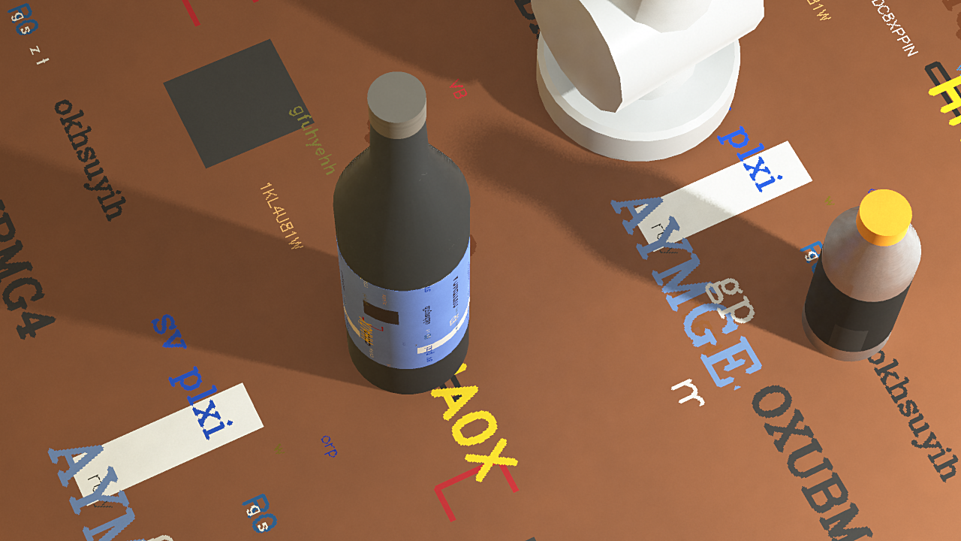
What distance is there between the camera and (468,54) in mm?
1544

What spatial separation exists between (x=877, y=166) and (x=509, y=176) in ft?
0.78

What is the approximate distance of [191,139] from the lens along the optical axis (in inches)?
59.62

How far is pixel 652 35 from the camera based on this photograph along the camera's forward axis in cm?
140.5

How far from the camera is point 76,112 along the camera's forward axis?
1522mm

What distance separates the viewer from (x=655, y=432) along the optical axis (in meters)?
1.43

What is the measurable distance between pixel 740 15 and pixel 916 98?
0.17m

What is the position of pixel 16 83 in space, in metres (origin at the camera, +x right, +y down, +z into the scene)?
(-0.306, -0.123, 1.532)

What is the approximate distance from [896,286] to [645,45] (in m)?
0.21

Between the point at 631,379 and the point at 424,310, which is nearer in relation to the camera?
the point at 424,310

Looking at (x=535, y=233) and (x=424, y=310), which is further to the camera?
(x=535, y=233)

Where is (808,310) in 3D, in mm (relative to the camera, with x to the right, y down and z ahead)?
(202, 25, 1437)

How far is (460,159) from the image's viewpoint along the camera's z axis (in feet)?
4.95

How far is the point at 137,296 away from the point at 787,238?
0.41 m

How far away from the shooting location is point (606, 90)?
143.7 centimetres

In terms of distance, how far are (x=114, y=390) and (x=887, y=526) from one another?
1.573 ft

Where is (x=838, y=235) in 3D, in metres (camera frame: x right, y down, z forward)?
(0.209, -0.020, 1.360)

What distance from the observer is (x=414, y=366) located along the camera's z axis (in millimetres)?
1399

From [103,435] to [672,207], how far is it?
0.39 m

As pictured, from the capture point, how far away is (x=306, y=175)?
59.20 inches

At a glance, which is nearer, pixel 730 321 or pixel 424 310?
pixel 424 310
